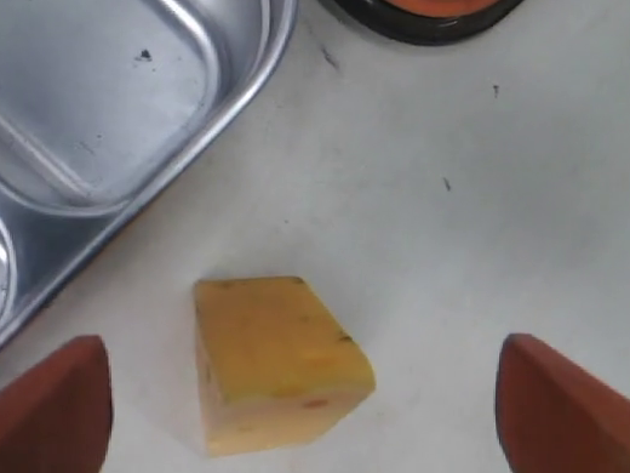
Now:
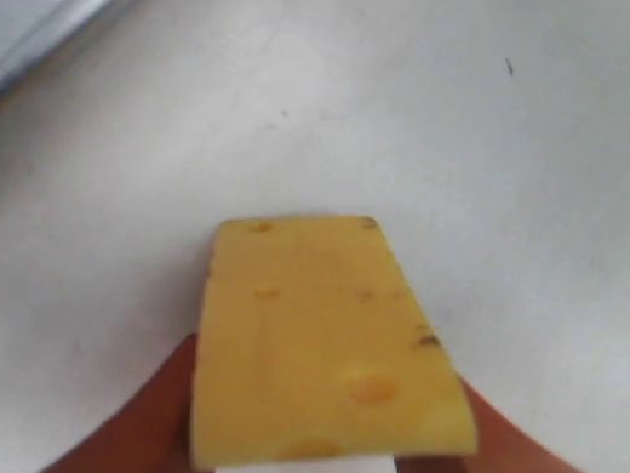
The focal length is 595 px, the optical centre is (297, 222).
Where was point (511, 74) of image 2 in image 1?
[449, 189]
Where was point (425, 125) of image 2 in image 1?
[387, 226]
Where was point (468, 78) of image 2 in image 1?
[416, 193]
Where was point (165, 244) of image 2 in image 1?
hidden
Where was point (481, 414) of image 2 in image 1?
on the gripper
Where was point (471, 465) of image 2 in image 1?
on the gripper
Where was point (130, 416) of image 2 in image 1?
on the gripper
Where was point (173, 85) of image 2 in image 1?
[209, 204]
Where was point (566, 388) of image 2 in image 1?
hidden
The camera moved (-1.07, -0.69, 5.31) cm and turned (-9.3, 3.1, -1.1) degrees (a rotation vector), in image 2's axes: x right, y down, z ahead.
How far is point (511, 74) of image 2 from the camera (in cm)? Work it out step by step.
Match in image 1: (449, 189)
Lens distortion: small
With the camera's turn undone = (449, 189) rotated by (9.3, -3.1, 1.1) degrees = (420, 94)
Disparity in x = 420 − 511 = -91 px
Pixels from centre = 420 − 297 = 123 px
Depth = (focal length × move right − pixels from centre × move ahead) / disparity = (595 × (-1.07) − 123 × 5.31) / (-91) = (-636.65 − 653.13) / (-91) = -1289.78 / (-91) = 14.2 cm
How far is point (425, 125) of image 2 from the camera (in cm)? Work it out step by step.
Match in image 1: (387, 226)
Lens distortion: small
With the camera's turn undone = (387, 226) rotated by (9.3, -3.1, 1.1) degrees = (356, 130)
Disparity in x = 356 − 425 = -69 px
Pixels from centre = 356 − 297 = 59 px
Depth = (focal length × move right − pixels from centre × move ahead) / disparity = (595 × (-1.07) − 59 × 5.31) / (-69) = (-636.65 − 313.29) / (-69) = -949.94 / (-69) = 13.8 cm
